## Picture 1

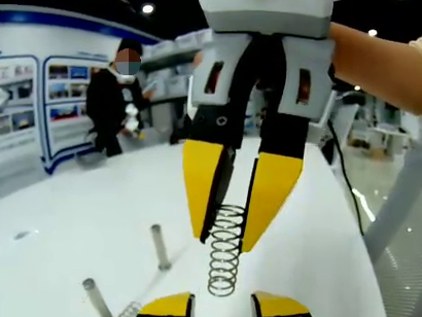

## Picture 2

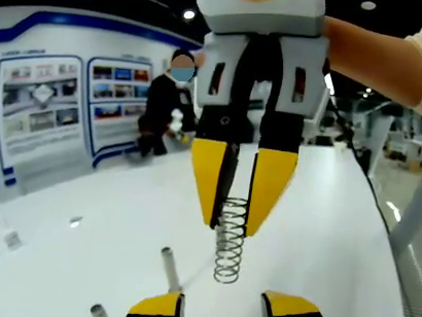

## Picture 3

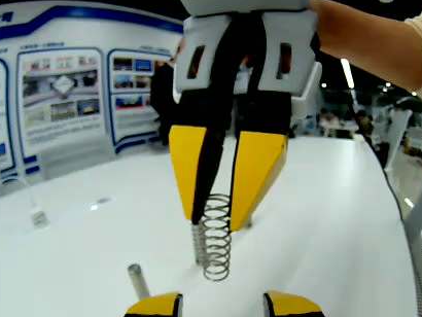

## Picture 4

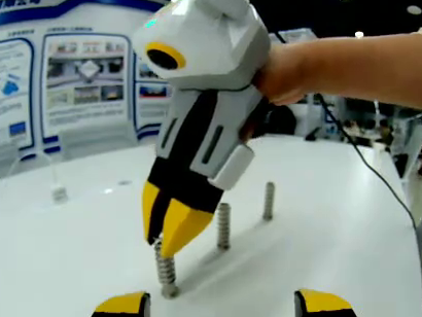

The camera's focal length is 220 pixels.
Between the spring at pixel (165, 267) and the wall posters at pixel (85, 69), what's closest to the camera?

the spring

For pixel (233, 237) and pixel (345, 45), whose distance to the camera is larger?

pixel (233, 237)

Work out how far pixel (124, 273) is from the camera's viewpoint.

around 197 mm

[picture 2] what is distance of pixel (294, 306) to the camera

around 72 mm

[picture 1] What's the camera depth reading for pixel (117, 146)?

around 1396 mm

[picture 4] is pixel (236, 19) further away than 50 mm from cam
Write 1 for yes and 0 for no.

1

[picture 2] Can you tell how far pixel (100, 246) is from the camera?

around 307 mm

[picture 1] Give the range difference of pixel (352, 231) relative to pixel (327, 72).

around 173 mm

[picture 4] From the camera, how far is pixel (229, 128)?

around 135 mm

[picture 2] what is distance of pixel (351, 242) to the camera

around 267 mm

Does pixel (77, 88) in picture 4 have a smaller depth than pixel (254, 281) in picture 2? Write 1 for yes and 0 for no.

0

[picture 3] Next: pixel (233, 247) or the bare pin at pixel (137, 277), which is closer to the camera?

the bare pin at pixel (137, 277)

